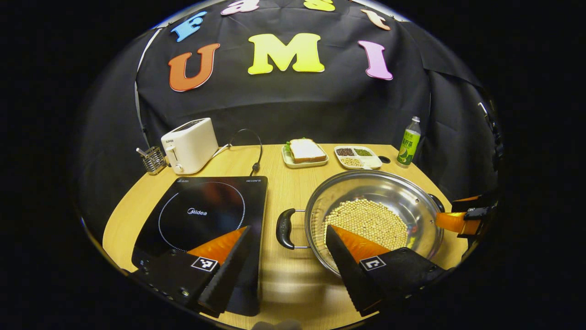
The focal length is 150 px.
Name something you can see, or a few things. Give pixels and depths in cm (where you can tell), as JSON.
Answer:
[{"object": "steel pot", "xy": [402, 195], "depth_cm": 24.9}, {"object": "black cable", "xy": [256, 167]}, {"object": "wire holder", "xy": [153, 161]}, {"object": "sandwich", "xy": [304, 153], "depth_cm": 45.4}, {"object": "white toaster", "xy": [189, 145], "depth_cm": 37.2}, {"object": "green bottle", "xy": [408, 146], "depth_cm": 36.3}]

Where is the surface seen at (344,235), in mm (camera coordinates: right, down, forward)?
(51, 75, 120)

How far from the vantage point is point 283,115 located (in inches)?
24.27

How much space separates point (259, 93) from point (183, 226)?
61.6 centimetres

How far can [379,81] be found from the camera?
0.504 meters

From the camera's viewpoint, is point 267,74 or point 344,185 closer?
point 344,185

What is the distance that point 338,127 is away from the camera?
662mm

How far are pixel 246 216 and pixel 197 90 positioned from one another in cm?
68.3

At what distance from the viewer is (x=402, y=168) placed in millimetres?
396

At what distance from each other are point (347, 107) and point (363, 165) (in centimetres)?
37.3

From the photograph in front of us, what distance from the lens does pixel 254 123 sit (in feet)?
2.051

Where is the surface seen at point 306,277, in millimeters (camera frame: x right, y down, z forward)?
(23, 192, 162)

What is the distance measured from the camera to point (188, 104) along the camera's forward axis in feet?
1.716

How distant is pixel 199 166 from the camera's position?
16.77 inches

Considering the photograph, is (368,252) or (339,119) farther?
(339,119)

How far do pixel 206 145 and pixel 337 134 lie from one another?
0.589 metres

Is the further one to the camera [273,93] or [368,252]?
[273,93]

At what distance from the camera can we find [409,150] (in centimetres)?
36.6
